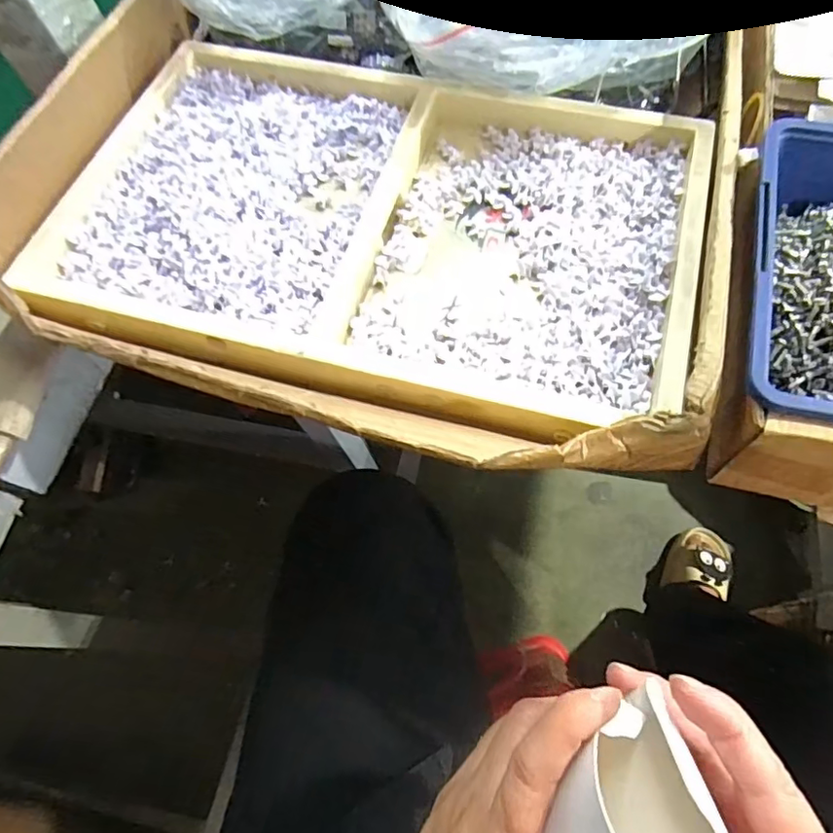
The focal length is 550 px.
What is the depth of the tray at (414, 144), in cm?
28.6
